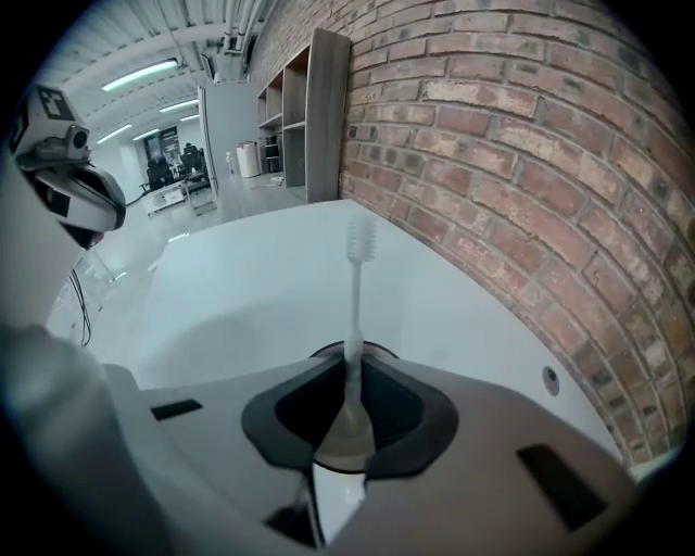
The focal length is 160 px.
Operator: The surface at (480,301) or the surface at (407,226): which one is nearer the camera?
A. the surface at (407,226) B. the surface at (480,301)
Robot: B
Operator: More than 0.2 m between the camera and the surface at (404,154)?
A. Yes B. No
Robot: A
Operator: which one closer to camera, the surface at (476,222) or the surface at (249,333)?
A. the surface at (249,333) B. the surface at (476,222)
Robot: A
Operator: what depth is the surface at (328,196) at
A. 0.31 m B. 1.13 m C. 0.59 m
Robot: C
